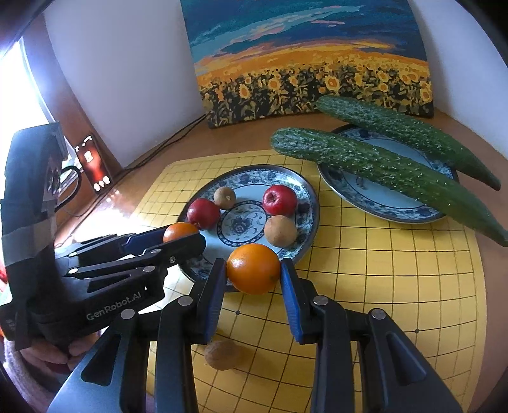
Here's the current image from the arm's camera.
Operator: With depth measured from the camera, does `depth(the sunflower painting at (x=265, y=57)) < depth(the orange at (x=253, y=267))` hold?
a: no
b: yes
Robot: a
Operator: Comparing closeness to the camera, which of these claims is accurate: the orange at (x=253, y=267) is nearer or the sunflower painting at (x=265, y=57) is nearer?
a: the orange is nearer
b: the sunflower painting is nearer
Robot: a
